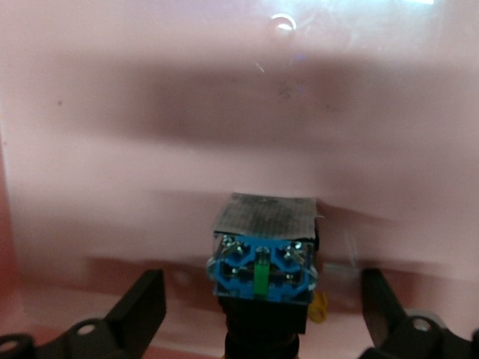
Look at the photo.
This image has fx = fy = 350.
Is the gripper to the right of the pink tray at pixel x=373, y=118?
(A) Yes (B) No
B
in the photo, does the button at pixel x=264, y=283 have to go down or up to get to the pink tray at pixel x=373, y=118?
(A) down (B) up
B
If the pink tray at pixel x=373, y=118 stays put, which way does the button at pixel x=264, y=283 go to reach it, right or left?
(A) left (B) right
B
